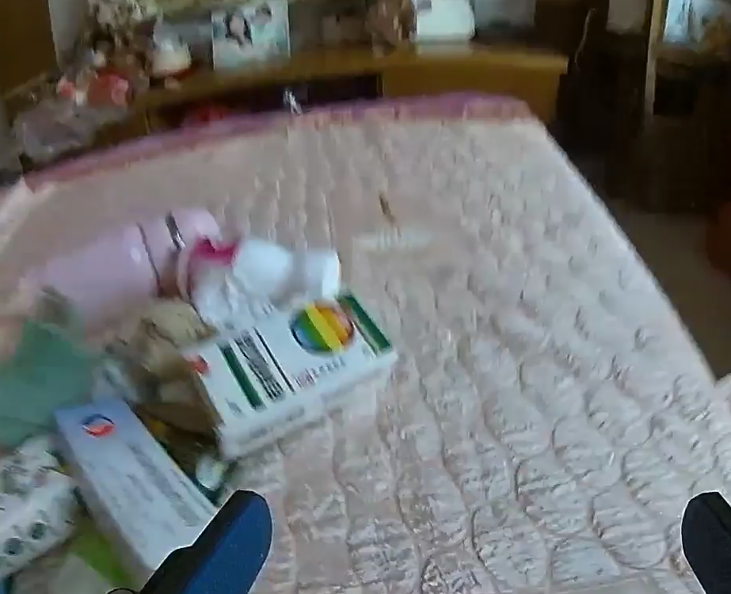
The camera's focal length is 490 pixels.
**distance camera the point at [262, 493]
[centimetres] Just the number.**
19.9

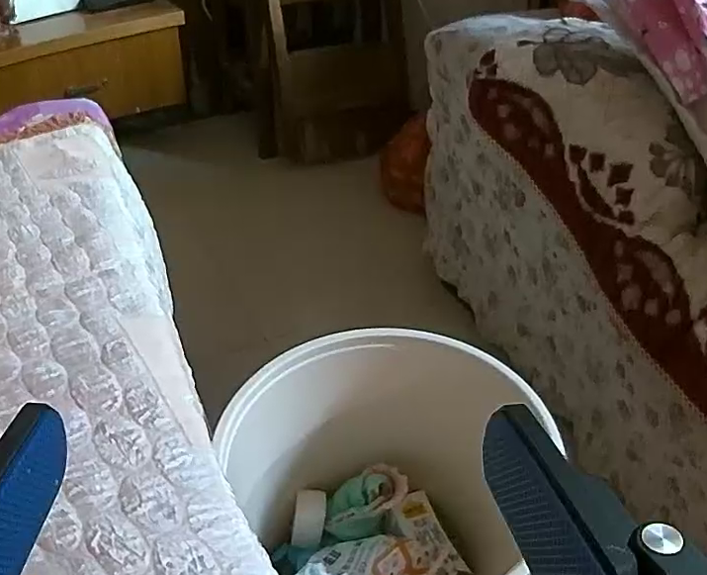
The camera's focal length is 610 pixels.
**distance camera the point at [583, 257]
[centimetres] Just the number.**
68.5

